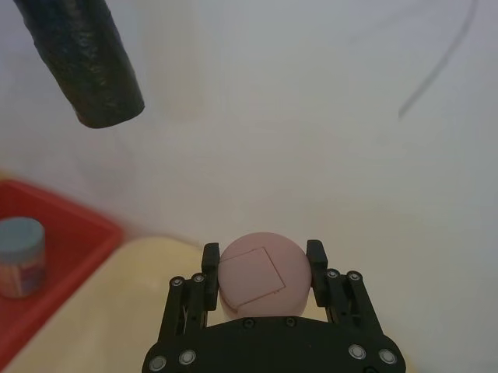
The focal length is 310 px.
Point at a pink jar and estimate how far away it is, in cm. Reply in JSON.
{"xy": [253, 284], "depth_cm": 15.3}
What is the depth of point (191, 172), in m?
0.333
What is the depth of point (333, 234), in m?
0.330
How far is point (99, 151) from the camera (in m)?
0.350
